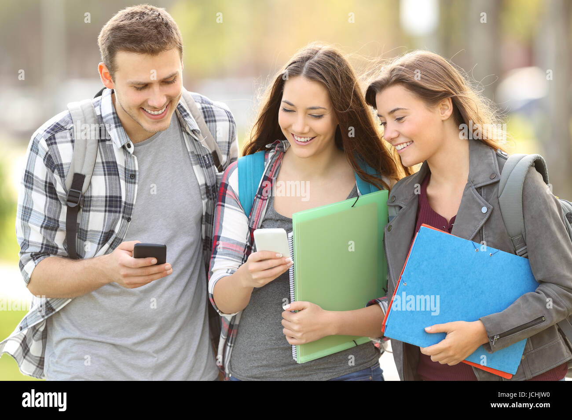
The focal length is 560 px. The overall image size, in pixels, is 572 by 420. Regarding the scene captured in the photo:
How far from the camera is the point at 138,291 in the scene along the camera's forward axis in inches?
104

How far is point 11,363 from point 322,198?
4712mm

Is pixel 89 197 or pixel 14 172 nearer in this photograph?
pixel 89 197

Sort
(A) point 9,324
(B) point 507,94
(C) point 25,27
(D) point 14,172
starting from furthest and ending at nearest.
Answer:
(C) point 25,27 → (B) point 507,94 → (D) point 14,172 → (A) point 9,324

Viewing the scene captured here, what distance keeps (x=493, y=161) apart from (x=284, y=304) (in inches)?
43.6

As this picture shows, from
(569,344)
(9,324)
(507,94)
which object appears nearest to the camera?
(569,344)

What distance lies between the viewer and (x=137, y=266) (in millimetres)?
2328

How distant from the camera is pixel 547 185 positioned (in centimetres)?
225

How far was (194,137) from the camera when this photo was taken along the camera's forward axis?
2.82 metres

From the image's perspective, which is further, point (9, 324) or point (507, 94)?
point (507, 94)

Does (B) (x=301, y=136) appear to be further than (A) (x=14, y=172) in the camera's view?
No

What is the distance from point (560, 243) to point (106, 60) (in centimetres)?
216

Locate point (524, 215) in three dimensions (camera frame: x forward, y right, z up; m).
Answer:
(2.20, 0.93, -0.02)

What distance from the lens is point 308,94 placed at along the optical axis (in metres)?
2.55

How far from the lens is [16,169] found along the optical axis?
8.05 m

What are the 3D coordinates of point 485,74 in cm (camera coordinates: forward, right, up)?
(1200, 425, 289)

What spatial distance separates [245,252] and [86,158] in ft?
2.76

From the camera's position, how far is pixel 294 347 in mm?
2520

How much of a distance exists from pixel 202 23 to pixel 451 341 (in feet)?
64.1

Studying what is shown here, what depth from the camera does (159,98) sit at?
103 inches

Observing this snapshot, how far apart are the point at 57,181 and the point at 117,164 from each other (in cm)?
27
